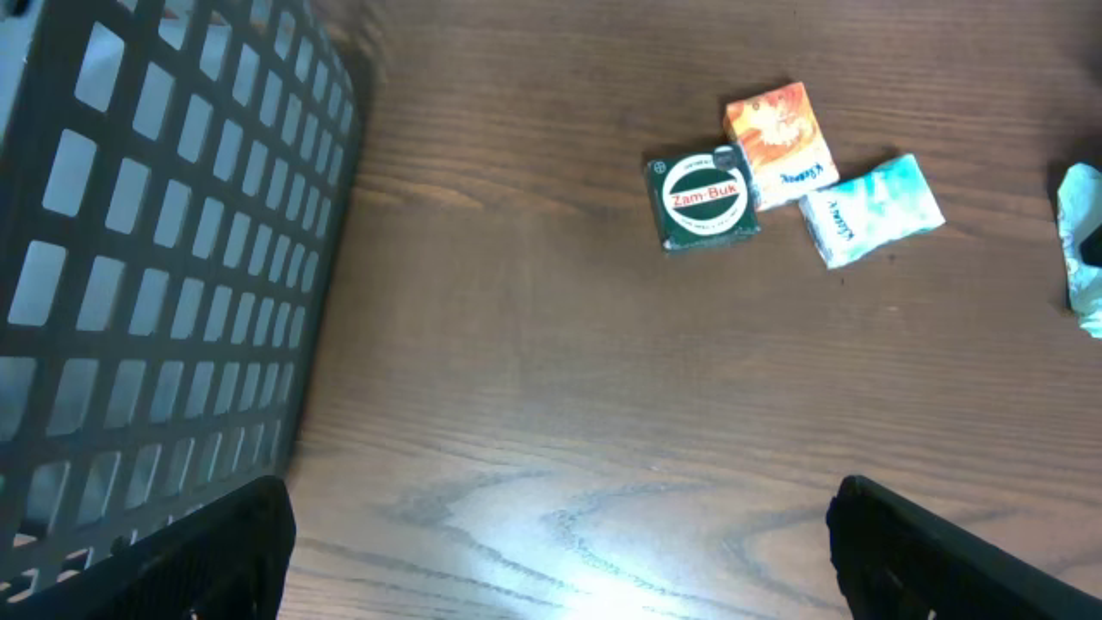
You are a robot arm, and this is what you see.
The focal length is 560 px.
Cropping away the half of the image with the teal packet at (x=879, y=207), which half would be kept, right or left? left
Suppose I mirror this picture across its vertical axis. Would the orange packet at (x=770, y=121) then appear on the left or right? left
